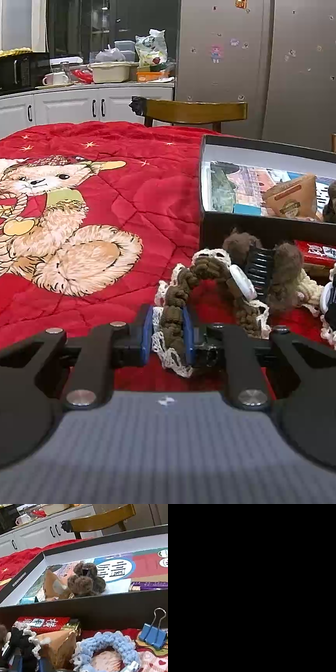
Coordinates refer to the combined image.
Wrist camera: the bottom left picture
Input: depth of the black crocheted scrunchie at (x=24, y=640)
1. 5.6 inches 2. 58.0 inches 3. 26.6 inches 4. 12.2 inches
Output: 1
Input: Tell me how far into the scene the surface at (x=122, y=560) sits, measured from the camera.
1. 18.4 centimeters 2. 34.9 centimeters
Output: 2
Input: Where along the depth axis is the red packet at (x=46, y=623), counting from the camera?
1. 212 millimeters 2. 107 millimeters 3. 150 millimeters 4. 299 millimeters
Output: 1
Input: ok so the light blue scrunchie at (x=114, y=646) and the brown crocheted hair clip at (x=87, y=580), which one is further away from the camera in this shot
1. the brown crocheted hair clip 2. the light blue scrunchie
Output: 1
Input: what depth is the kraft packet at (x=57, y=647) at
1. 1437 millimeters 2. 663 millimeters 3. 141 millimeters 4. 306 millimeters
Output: 3
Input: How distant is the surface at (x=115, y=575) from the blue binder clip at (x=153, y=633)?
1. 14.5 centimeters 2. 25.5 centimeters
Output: 1
